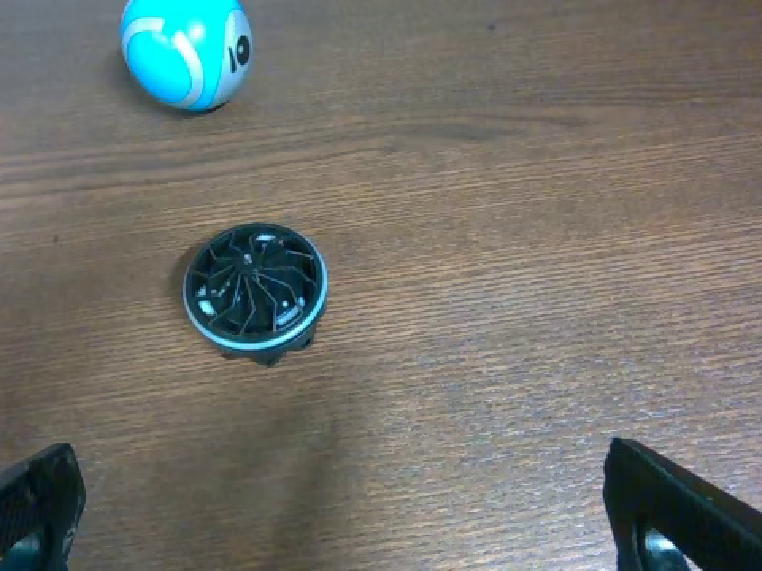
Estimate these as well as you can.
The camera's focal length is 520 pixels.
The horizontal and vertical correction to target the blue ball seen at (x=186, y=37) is 6.2 centimetres to the left and 7.6 centimetres up.
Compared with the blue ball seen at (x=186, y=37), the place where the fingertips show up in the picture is lower.
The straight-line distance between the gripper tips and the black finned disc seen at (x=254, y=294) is 9.8 centimetres.
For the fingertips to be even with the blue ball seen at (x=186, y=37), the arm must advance 17.0 centimetres.
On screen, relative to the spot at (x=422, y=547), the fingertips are higher.
